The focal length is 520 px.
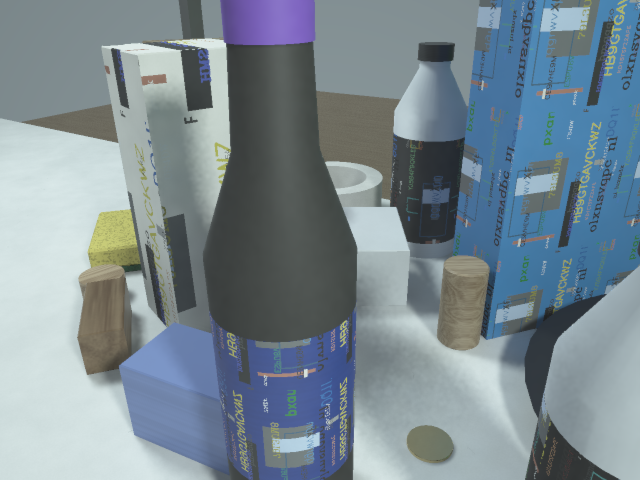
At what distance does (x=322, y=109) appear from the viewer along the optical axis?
4.81 m

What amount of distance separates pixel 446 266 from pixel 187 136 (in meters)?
0.19

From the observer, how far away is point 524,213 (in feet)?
1.11

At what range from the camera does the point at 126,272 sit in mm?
476

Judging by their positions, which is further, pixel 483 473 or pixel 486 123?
pixel 486 123

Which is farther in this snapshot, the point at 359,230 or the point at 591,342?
the point at 359,230

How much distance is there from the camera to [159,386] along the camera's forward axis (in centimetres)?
26.9

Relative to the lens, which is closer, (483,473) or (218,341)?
(218,341)

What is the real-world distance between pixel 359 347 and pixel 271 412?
0.17m

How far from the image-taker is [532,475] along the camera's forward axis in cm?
18.5

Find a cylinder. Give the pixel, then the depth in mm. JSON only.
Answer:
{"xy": [462, 302], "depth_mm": 349}

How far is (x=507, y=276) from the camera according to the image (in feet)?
1.17

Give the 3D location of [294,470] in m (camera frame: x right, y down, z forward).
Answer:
(-0.010, 0.095, 0.216)

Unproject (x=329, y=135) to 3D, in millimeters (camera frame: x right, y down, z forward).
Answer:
(71, -786, 3948)

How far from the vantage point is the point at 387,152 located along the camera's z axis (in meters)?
3.52

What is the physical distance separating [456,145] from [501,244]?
0.450 ft

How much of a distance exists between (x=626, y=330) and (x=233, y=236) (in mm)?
123

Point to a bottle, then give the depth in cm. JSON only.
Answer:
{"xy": [429, 153], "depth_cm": 45.0}

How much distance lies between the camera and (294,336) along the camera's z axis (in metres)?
0.19
